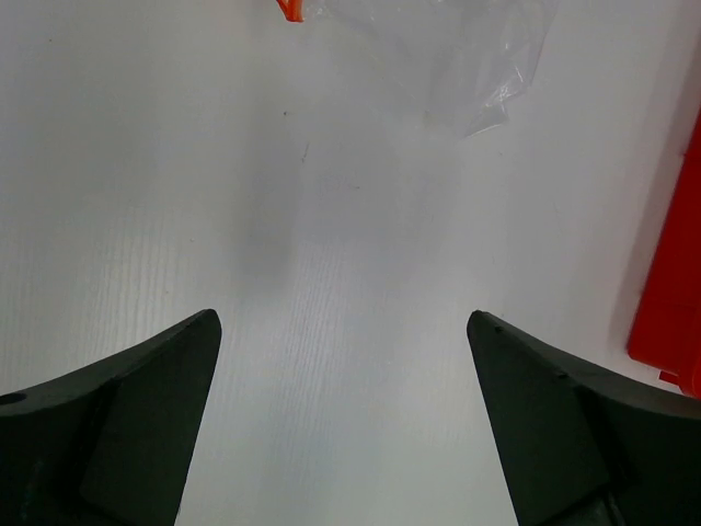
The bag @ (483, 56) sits 304mm from the gripper's fingertips.
